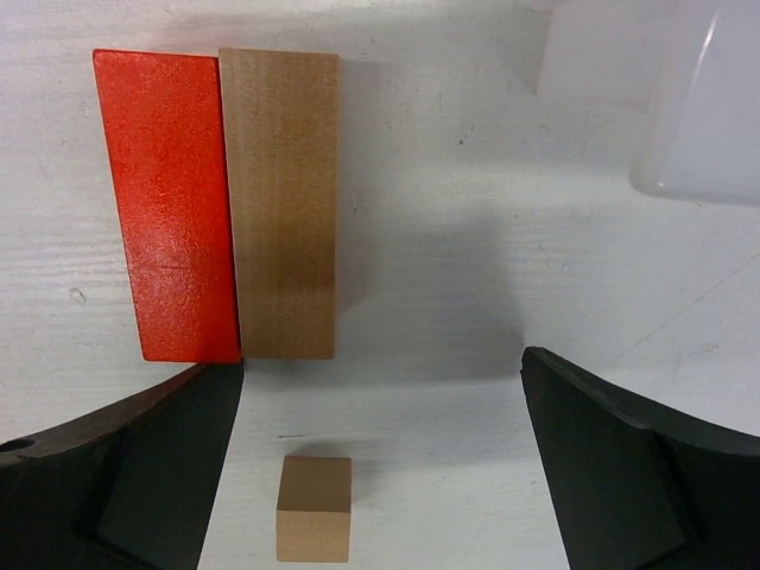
How far is the red bar seen at (x=169, y=201) from where the picture was taken? -> 10.5 centimetres
teleop here, will the brown bar seen at (x=280, y=201) fit between the pads at 1 centimetre open? (yes/no) -> no
What would a ruler say the brown bar seen at (x=280, y=201) is, lengthwise? -> 7.3 centimetres
need distance the brown bar seen at (x=280, y=201) to the brown cube seen at (x=314, y=507) -> 10.1 centimetres
Can you estimate how far the red bar seen at (x=169, y=201) is from the white tray seen at (x=713, y=107)? -> 10.2 centimetres
